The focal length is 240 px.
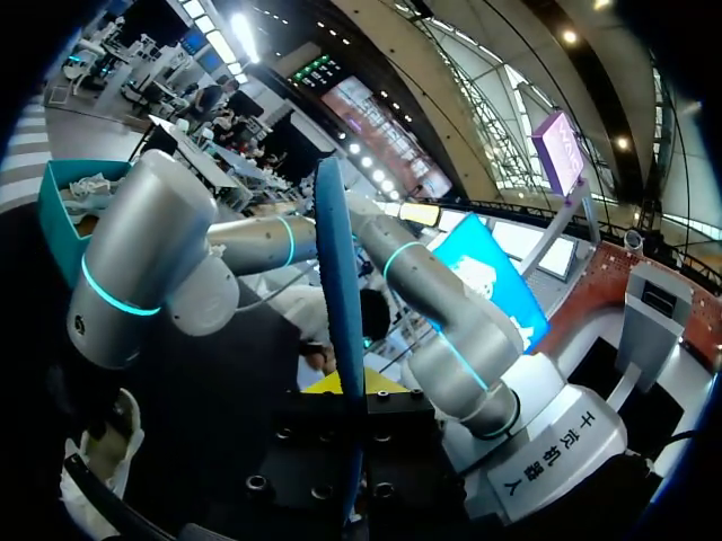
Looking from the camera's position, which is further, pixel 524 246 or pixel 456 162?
pixel 456 162

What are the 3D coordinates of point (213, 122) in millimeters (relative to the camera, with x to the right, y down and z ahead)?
(-3606, -3822, 4191)

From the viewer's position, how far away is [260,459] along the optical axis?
37.7 cm

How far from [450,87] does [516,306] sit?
522.9cm

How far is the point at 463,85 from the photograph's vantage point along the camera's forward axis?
357.7 centimetres

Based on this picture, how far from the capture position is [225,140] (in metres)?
4.522

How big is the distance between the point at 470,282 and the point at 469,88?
499.4cm

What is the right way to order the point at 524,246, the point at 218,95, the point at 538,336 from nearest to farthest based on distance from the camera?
the point at 538,336 → the point at 524,246 → the point at 218,95

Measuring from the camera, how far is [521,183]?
13.852ft

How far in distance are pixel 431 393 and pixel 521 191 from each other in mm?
5764

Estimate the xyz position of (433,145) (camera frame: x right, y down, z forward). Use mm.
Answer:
(2066, -3599, 5676)

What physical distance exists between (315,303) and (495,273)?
1.049m

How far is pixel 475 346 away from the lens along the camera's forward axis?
281 millimetres

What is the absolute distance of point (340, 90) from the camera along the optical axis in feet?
17.376

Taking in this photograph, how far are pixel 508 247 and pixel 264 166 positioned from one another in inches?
233.99

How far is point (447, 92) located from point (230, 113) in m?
5.318

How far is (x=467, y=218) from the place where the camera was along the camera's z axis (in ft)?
4.114

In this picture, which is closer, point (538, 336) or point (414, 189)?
point (538, 336)

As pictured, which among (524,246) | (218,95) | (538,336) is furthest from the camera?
(218,95)

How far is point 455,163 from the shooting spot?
5356mm

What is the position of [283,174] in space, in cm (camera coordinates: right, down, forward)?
(-208.3, -282.3, 596.2)

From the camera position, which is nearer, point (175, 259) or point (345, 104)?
point (175, 259)

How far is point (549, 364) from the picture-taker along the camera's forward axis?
378 millimetres
